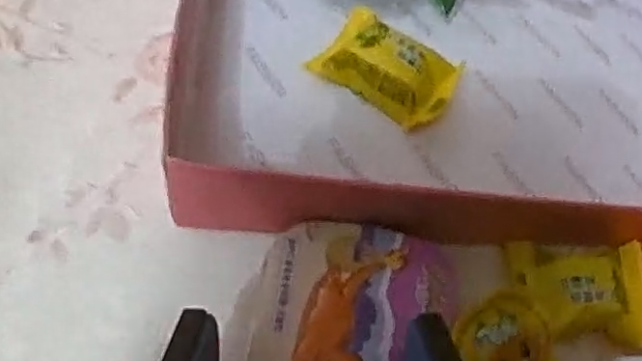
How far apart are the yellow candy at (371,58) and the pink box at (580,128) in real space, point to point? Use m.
The Euclidean distance from the yellow candy at (371,58) to the pink box at (580,128) measures 0.084 metres.
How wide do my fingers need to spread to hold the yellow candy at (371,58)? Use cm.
A grasp on the yellow candy at (371,58) requires a jaw opening of about 2.4 centimetres.
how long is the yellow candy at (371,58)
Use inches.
Based on the photo, the length of the yellow candy at (371,58) is estimated at 1.6 inches.
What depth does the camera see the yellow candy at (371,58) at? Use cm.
Along the camera's viewing axis, the yellow candy at (371,58) is 17.7 centimetres out.
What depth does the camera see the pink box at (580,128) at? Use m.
The pink box at (580,128) has a depth from the camera of 0.197 metres.
